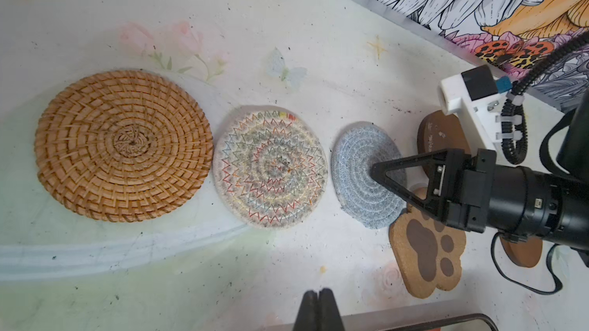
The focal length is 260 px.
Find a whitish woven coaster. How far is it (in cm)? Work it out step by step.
Pixel: (270, 159)
Edges: (224, 133), (316, 205)
Size in the image = √((316 - 224)² + (205 - 133)²) = 117 px
Actual size ≈ 10.3 cm
Distance from the camera = focal length × actual size / size in the image = 260 × 10.3 / 117 = 22.9 cm
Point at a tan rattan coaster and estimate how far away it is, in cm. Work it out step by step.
Pixel: (123, 146)
Edges: (117, 71), (129, 221)
Size in the image = √((129 - 117)² + (221 - 71)²) = 150 px
Actual size ≈ 10.5 cm
Distance from the camera = focal length × actual size / size in the image = 260 × 10.5 / 150 = 18.2 cm
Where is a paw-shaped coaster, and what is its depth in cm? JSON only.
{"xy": [428, 246], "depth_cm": 31.6}
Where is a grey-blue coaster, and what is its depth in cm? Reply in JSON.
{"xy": [366, 146], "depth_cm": 30.1}
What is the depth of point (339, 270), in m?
0.259
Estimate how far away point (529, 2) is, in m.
0.393
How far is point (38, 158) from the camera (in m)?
0.167
